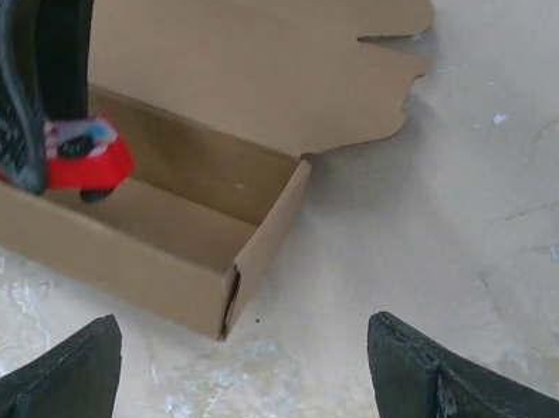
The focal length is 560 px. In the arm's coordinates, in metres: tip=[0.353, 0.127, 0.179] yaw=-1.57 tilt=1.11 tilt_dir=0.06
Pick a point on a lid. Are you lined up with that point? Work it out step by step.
Lid: pixel (234, 37)
Where the gripper would land if it went straight down: (275, 354)
Error right in the image ≈ -0.021 m
Error up in the image ≈ 0.189 m
Image right, in the arm's axes = (cos(yaw), sin(yaw)) = (cos(-1.57), sin(-1.57)) = (0.001, -1.000)
Image up, in the arm's axes = (-sin(yaw), cos(yaw)) = (1.000, 0.001)
Move = error right × image right + error up × image up = -0.021 × (0.001, -1.000) + 0.189 × (1.000, 0.001) = (0.189, 0.021) m
New position = tip + move = (0.353, 0.127) + (0.189, 0.021) = (0.542, 0.148) m
Length of the move = √(0.189² + 0.021²) = 0.190 m
Lined up (within 0.02 m)? 0.190 ≥ 0.02, so no
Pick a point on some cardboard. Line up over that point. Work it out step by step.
Cardboard: pixel (234, 68)
Where the gripper would land if it went straight down: (275, 354)
Error right in the image ≈ -0.020 m
Error up in the image ≈ 0.164 m
Image right, in the arm's axes = (cos(yaw), sin(yaw)) = (cos(-1.57), sin(-1.57)) = (0.001, -1.000)
Image up, in the arm's axes = (-sin(yaw), cos(yaw)) = (1.000, 0.001)
Move = error right × image right + error up × image up = -0.020 × (0.001, -1.000) + 0.164 × (1.000, 0.001) = (0.164, 0.020) m
New position = tip + move = (0.353, 0.127) + (0.164, 0.020) = (0.517, 0.147) m
Length of the move = √(0.164² + 0.020²) = 0.165 m
Lined up before moving (within 0.02 m)? 0.165 ≥ 0.02, so no
